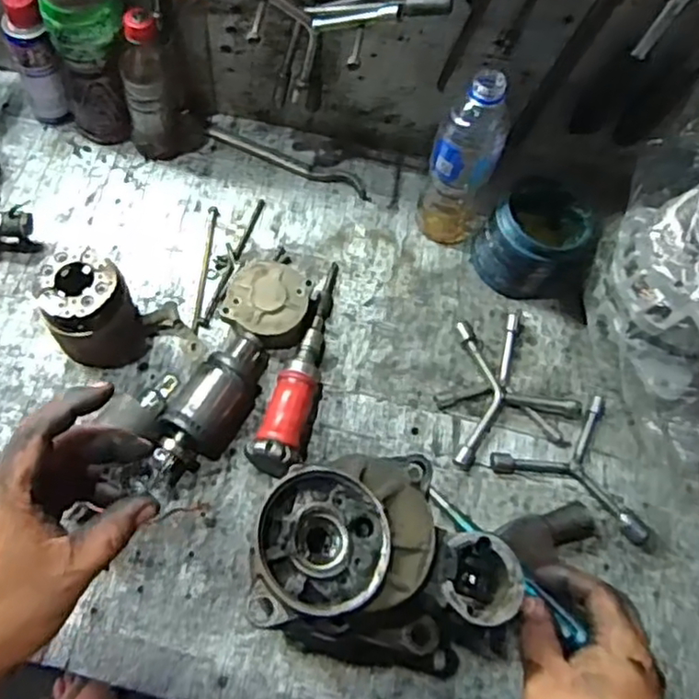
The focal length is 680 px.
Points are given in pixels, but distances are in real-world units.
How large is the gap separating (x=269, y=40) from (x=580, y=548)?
560 millimetres

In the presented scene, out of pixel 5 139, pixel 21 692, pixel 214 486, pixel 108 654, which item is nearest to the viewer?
pixel 108 654

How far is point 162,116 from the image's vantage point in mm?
685

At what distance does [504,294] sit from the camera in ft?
2.477

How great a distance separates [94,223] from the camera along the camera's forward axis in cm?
70.2

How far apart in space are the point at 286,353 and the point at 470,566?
27.9 cm

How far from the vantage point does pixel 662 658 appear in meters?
0.649

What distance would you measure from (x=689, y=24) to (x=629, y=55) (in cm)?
5.2

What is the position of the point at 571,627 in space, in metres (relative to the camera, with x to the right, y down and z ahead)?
(0.144, 0.181, 0.522)

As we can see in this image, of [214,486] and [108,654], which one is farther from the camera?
[214,486]

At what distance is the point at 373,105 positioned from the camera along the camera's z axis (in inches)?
28.44

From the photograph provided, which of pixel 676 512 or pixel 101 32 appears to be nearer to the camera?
pixel 101 32

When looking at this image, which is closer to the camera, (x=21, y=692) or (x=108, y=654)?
(x=108, y=654)

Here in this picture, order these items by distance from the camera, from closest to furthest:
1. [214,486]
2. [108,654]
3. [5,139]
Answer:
[108,654] → [214,486] → [5,139]

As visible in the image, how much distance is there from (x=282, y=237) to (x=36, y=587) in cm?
45.1

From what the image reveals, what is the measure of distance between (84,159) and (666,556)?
701mm

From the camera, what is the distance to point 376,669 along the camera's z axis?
0.608 m

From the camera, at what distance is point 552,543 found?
2.103 feet

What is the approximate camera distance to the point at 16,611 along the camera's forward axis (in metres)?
0.363

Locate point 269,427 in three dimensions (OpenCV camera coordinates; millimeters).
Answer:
(-75, 65, 623)

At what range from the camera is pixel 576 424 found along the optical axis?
70.4cm

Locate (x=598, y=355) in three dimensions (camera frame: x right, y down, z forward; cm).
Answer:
(24.4, -0.2, 73.3)

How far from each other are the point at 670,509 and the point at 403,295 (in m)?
0.306
